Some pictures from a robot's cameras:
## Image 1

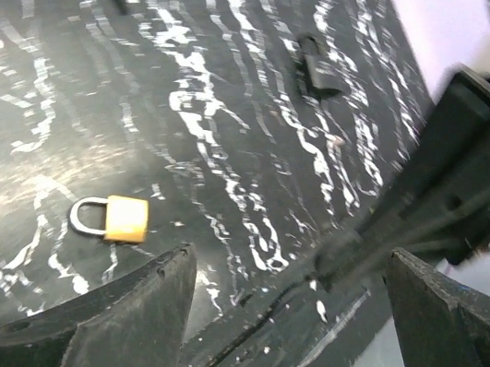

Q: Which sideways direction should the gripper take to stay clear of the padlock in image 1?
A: Right.
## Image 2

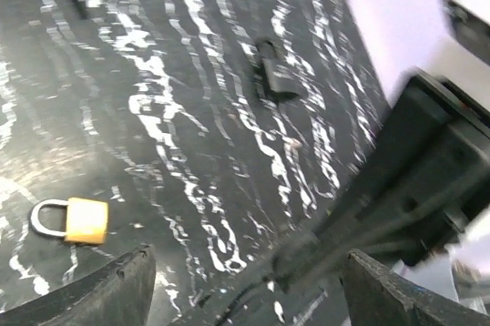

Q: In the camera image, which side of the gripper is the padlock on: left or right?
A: Left.
